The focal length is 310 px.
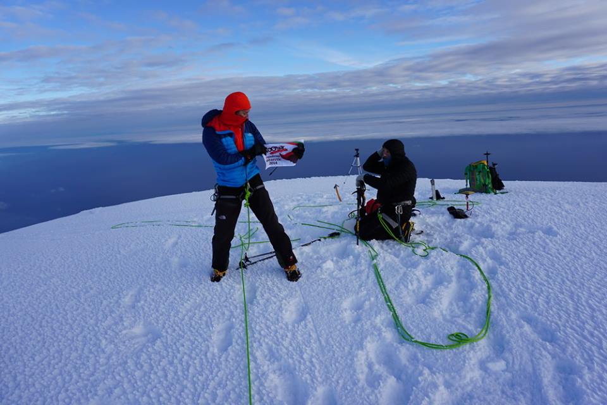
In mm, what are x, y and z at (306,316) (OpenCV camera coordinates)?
(35, 1134, 3111)

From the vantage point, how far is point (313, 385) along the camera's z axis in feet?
7.83

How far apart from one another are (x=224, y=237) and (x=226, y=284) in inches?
22.5

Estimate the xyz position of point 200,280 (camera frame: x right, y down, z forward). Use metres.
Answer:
(-1.27, 0.96, 3.86)

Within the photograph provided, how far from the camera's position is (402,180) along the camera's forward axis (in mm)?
4293

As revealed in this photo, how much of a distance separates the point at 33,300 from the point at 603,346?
5659 millimetres

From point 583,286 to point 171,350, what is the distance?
3983 mm

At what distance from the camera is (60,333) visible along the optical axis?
3.07m

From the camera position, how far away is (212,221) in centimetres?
634

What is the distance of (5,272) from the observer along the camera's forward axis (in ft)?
15.2

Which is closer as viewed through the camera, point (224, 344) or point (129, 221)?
point (224, 344)

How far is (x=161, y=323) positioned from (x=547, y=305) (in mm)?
3686

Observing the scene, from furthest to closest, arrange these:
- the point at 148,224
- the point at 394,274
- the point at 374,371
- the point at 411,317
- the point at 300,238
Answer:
the point at 148,224 > the point at 300,238 > the point at 394,274 > the point at 411,317 > the point at 374,371

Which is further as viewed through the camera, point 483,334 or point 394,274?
point 394,274

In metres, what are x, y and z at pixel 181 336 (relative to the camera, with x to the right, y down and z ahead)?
(-1.14, 1.25, 2.92)

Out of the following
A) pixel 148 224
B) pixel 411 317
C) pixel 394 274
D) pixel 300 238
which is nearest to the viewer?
pixel 411 317

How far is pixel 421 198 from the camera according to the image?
22.3 ft

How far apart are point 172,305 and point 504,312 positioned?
3.31 metres

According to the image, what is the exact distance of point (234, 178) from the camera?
3537 millimetres

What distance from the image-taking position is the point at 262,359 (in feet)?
8.69

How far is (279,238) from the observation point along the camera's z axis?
12.0 feet

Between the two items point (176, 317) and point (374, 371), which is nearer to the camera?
point (374, 371)

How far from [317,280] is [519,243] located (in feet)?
8.84
